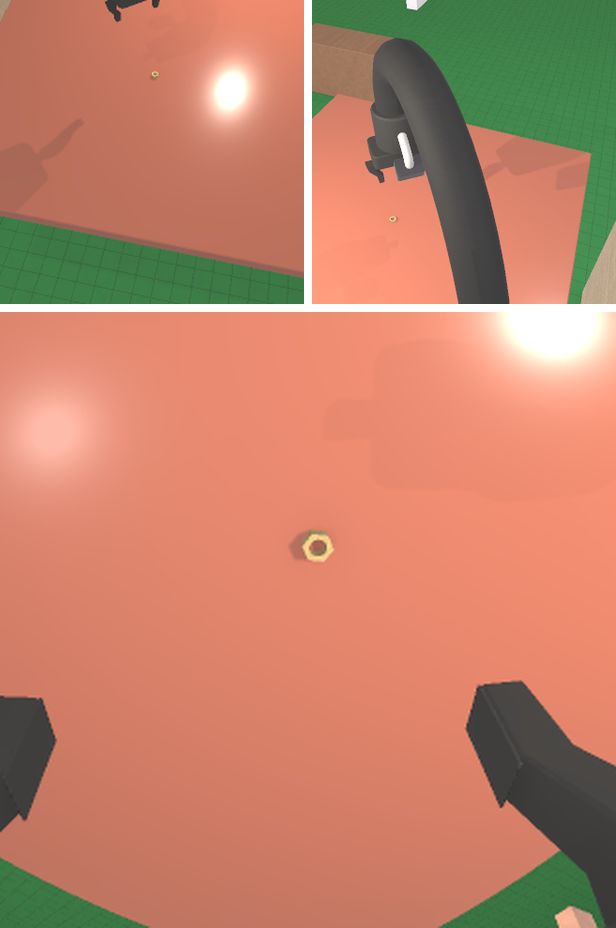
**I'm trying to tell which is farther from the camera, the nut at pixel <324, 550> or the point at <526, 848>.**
point at <526, 848>

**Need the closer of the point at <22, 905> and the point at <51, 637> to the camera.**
point at <51, 637>

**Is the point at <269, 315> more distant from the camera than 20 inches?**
No.

